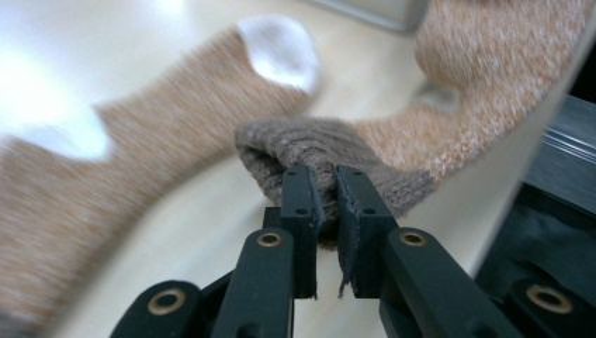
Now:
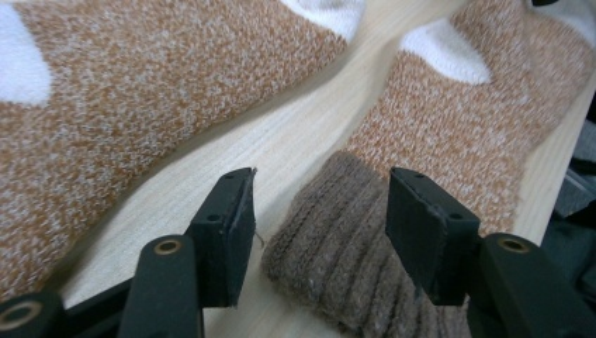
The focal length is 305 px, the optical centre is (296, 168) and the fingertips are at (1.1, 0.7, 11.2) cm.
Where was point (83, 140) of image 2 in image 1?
[124, 175]
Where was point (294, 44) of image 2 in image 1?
[264, 100]
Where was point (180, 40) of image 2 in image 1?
[185, 110]
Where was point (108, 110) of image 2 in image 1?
[139, 157]
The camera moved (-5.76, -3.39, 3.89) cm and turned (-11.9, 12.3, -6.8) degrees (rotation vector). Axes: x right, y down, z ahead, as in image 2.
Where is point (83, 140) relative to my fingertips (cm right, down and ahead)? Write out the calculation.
Same point in image 1: (124, 175)
Lens distortion: small
Corrected for the turn = (124, 175) rotated by (11.9, -12.3, 6.8) degrees = (22, 77)
Disparity in y = 77 - 140 = -63 px
Pixels from centre = 77 - 168 = -91 px
Depth = (focal length * move down - pixels from centre * move ahead) / disparity = (305 * (-3.39) - (-91) * 3.89) / (-63) = (-1033.95 - (-353.99)) / (-63) = -679.96 / (-63) = 10.8 cm
Right of the camera = (x - centre x) * depth / focal length = (83 - 296) * 10.8 / 305 = -7.5 cm
Down from the camera = (y - centre y) * depth / focal length = (140 - 168) * 10.8 / 305 = -1.0 cm
From the fingertips = (right, down, depth) - fingertips = (-7.5, -1.0, 10.8) - (1.1, 0.7, 11.2) = (-8.6, -1.7, -0.4) cm
Between the fingers? no
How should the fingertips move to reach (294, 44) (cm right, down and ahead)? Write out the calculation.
Same point in image 1: (264, 100)
Lens distortion: small
Corrected for the turn = (264, 100) rotated by (11.9, -12.3, 6.8) degrees = (204, 16)
Disparity in x = 204 - 294 = -90 px
Pixels from centre = 204 - 296 = -92 px
Depth = (focal length * move right - pixels from centre * move ahead) / disparity = (305 * (-5.76) - (-92) * 3.89) / (-90) = (-1756.8 - (-357.88)) / (-90) = -1398.92 / (-90) = 15.5 cm
Right of the camera = (x - centre x) * depth / focal length = (294 - 296) * 15.5 / 305 = -0.1 cm
Down from the camera = (y - centre y) * depth / focal length = (44 - 168) * 15.5 / 305 = -6.3 cm
From the fingertips = (right, down, depth) - fingertips = (-0.1, -6.3, 15.5) - (1.1, 0.7, 11.2) = (-1.2, -7.0, 4.3) cm
Between the fingers? no
